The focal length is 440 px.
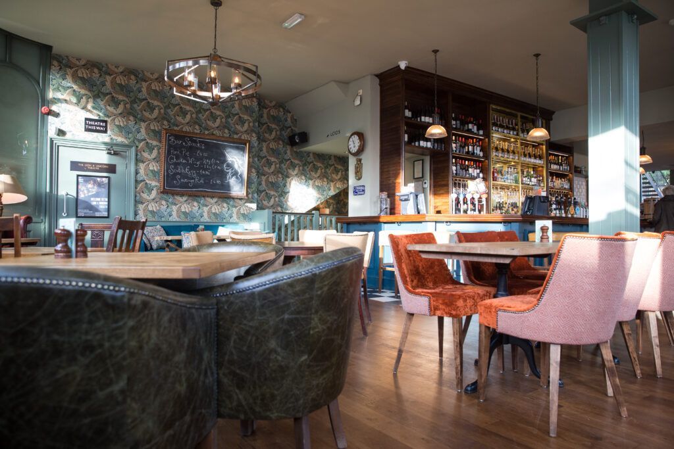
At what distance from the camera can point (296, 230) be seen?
27.0 ft

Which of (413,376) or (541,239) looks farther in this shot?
(541,239)

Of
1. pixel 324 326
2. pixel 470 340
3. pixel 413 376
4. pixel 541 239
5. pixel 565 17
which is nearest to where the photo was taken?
pixel 324 326

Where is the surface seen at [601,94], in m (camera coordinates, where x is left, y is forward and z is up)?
(-2.56, 4.29, 1.26)

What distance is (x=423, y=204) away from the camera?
6.36 meters

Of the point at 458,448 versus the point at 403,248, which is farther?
the point at 403,248

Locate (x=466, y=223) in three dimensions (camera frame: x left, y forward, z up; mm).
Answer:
(-1693, 5770, 9)

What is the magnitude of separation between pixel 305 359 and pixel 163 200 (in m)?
6.71

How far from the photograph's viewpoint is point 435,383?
8.20 ft

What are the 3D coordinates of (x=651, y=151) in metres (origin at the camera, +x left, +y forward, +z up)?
(-7.91, 11.12, 1.83)

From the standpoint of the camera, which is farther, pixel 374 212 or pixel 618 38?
pixel 374 212

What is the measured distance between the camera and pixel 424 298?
2.55 meters

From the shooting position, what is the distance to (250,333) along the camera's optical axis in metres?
1.23

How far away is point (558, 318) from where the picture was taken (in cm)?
193

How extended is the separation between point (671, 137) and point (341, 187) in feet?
24.1

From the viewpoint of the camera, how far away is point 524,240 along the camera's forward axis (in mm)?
5695

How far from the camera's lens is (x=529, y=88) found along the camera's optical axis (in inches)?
323

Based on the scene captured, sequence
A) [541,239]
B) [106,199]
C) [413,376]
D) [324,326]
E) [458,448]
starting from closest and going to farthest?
[324,326], [458,448], [413,376], [541,239], [106,199]

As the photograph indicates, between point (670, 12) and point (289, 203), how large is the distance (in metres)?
6.60

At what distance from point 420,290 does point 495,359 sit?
0.82 meters

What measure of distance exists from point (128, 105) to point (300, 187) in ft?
11.7

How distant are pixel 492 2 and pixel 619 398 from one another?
4.63 metres

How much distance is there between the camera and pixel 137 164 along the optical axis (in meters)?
7.10
